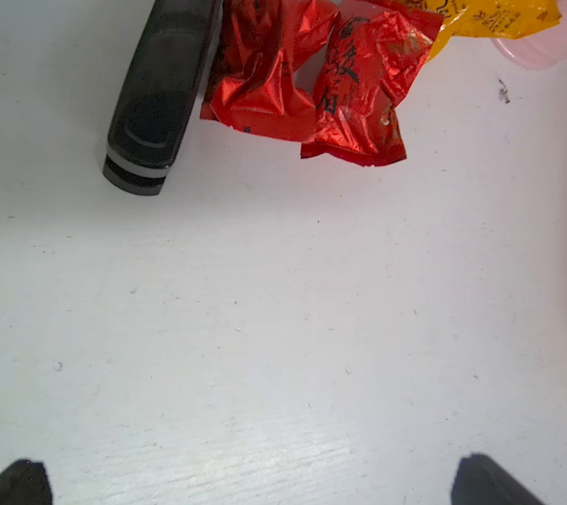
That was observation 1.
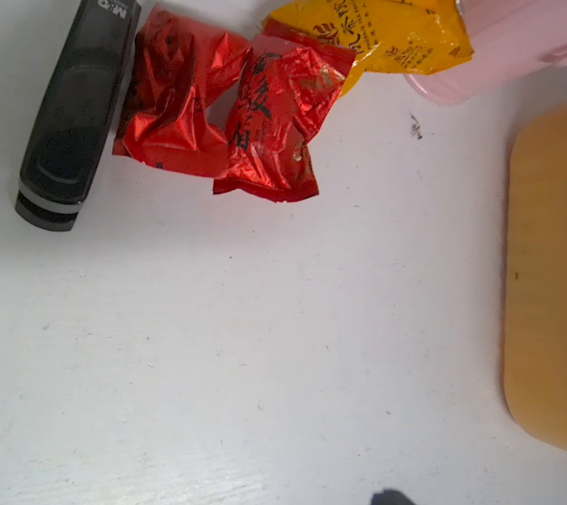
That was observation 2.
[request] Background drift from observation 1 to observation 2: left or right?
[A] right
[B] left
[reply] [B]
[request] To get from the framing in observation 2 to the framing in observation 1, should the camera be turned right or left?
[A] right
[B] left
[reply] [B]
